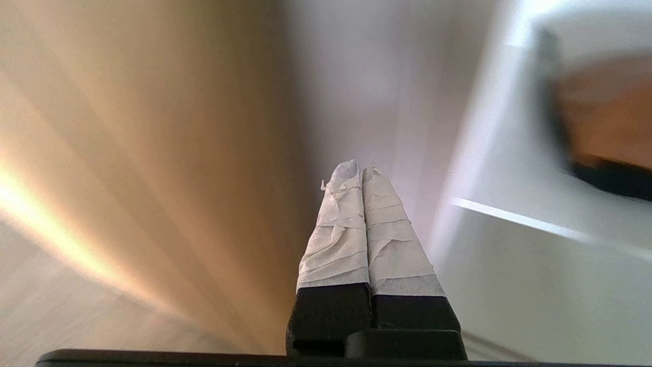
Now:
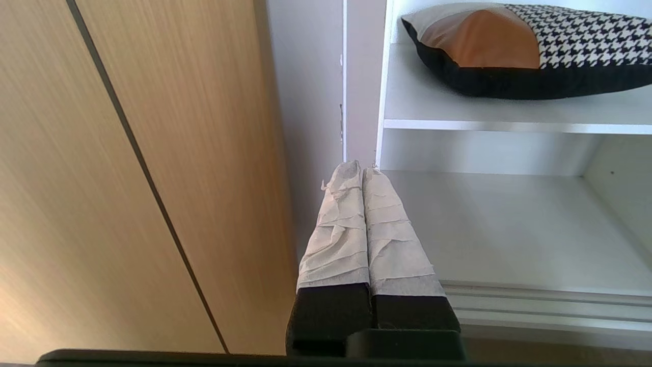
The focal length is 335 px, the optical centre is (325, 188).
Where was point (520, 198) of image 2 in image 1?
out of view
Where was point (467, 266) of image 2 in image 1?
[552, 334]
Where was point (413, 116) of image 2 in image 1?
[529, 195]
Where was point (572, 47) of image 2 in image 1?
out of view
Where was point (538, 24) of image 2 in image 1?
out of view
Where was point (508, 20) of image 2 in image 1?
out of view
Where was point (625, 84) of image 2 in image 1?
out of view
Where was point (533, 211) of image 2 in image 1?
out of view
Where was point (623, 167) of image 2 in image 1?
out of view
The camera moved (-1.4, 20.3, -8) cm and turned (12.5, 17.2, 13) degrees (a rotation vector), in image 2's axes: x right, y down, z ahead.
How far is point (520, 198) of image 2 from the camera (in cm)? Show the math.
In image 1: out of view, so can't triangulate
Depth by eye: about 110.9 cm
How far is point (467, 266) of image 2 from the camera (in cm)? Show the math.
In image 1: (552, 334)
Lens distortion: small
With the camera's turn undone = (552, 334) rotated by (-12.5, -17.2, -13) degrees = (474, 355)
Disparity in y = 355 - 266 = 89 px
Pixels from centre = 355 - 188 = 167 px
Depth = (focal length * move down - pixels from centre * move ahead) / disparity = (335 * 20.3 - 167 * (-8)) / 89 = (6800.5 - (-1336)) / 89 = 8136.5 / 89 = 91.4 cm
